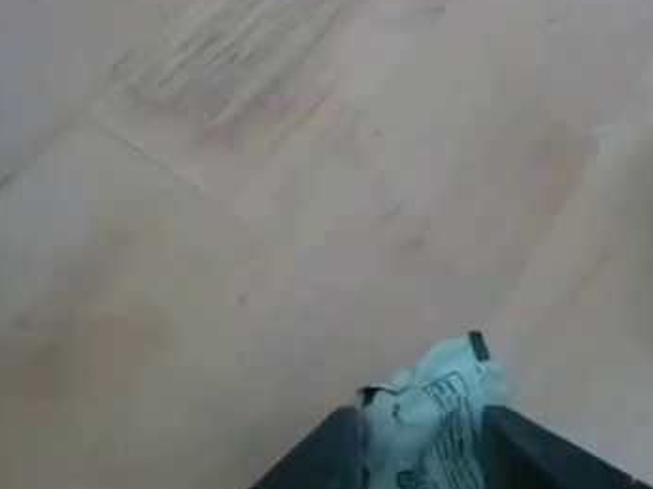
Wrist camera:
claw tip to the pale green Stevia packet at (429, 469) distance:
1.5cm
